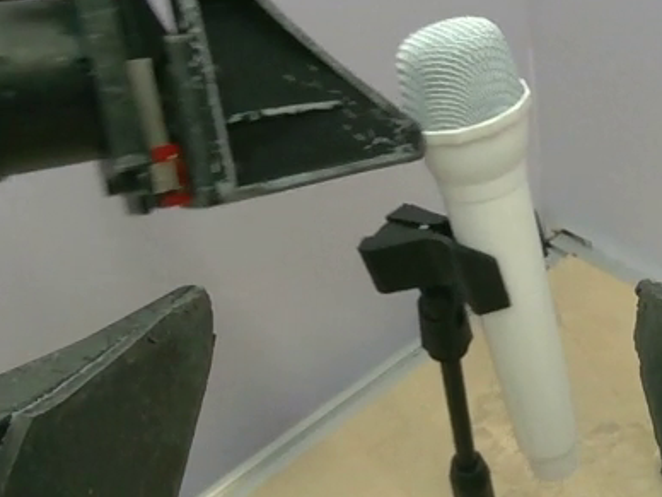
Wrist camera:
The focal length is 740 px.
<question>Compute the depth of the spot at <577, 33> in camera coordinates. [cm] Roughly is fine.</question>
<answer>64 cm.</answer>
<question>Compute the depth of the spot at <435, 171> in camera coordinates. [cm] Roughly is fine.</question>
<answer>28 cm.</answer>
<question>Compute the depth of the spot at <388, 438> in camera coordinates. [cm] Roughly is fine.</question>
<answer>64 cm.</answer>
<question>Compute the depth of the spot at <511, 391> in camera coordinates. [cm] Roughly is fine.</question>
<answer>33 cm.</answer>
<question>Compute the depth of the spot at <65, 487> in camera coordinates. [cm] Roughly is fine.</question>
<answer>9 cm.</answer>
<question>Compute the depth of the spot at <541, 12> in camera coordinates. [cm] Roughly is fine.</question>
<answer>67 cm.</answer>
